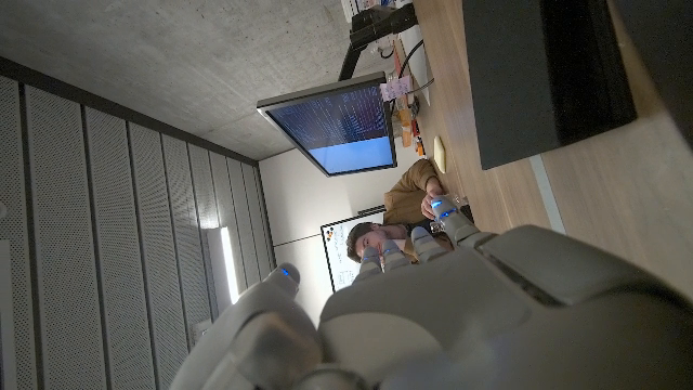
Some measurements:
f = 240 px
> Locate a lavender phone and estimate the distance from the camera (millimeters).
No lavender phone in this image
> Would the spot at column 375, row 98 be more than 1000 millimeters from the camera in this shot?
No
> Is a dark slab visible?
Yes
